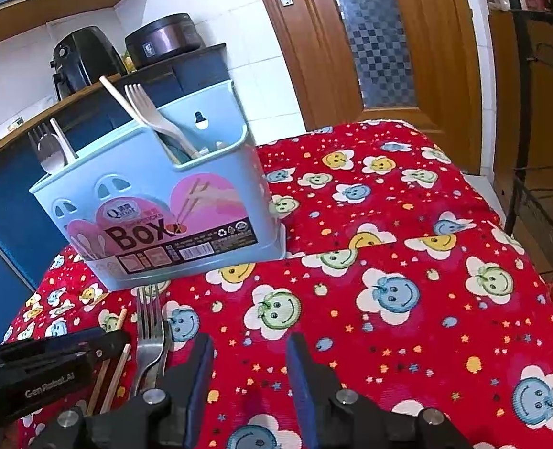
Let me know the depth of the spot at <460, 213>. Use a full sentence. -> The camera is separated from the spot at <460, 213> by 222 mm.
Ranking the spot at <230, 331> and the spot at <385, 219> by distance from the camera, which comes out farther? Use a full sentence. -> Comparing the spot at <385, 219> and the spot at <230, 331>, the more distant object is the spot at <385, 219>.
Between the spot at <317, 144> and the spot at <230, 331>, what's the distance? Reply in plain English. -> Straight-line distance, the spot at <317, 144> to the spot at <230, 331>: 280 mm.
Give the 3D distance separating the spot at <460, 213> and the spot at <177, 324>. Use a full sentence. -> From the spot at <460, 213> to the spot at <177, 324> it is 251 mm.
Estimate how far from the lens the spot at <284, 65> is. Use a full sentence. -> From the lens, the spot at <284, 65> is about 1230 mm away.
